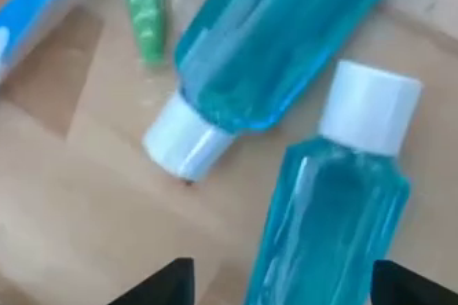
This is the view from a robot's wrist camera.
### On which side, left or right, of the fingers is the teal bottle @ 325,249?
Right

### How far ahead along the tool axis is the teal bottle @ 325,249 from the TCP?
0.5 inches

